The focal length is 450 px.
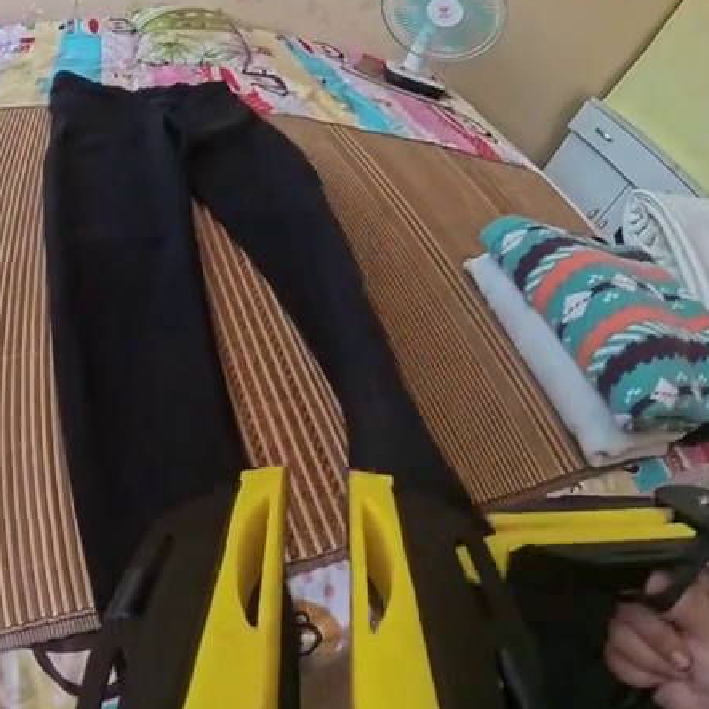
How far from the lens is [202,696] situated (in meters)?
0.05

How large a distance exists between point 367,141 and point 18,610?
42.34 inches

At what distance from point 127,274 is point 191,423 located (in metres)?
0.22

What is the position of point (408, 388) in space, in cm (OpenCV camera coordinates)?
(6.5, 3.9, 54.2)

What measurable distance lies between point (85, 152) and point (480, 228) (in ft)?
2.42

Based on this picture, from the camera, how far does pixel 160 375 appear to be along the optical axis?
418 mm

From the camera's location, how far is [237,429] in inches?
16.48

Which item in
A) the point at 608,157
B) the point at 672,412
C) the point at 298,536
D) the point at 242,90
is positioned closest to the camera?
the point at 298,536

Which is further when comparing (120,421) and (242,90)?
(242,90)

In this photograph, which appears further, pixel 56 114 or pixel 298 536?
pixel 56 114

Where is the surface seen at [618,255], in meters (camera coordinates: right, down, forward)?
(0.418, -0.180, 0.670)

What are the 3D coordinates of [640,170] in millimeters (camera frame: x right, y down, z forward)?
(1360, -969, 1922)

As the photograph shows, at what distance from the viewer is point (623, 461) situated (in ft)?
2.11

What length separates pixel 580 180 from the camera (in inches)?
86.55

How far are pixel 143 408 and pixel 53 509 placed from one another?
0.405 ft

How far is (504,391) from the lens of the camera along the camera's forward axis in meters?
0.62

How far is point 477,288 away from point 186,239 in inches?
18.32

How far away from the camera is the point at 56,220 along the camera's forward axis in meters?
0.51

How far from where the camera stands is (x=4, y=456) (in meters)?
0.31

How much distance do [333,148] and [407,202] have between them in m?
0.21

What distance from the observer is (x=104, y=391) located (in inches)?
15.03

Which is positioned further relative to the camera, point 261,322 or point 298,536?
point 261,322

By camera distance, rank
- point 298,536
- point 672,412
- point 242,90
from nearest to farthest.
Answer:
point 298,536, point 672,412, point 242,90
